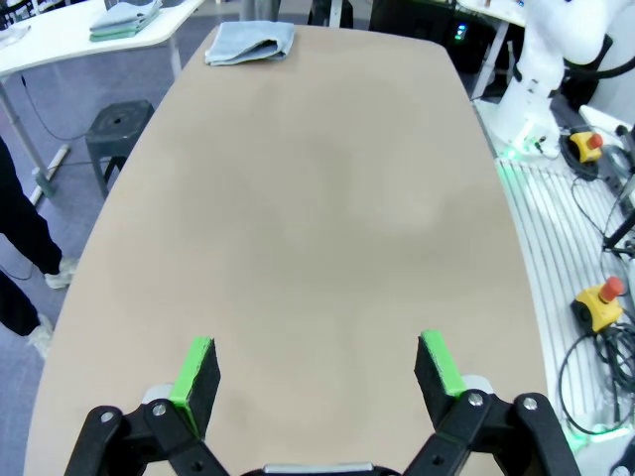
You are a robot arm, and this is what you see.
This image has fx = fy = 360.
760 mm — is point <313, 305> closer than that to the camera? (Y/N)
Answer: Y.
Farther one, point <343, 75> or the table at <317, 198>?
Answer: point <343, 75>
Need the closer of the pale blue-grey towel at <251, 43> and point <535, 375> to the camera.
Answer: point <535, 375>
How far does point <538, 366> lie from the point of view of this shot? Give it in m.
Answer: 0.361
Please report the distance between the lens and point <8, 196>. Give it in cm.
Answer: 84.9
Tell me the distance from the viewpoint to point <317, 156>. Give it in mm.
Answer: 525
